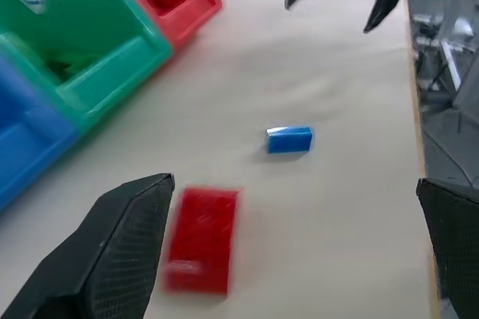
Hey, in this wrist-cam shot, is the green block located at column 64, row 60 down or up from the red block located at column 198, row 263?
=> up
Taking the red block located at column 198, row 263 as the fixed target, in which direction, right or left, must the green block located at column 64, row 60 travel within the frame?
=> right
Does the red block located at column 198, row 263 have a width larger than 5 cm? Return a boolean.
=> False
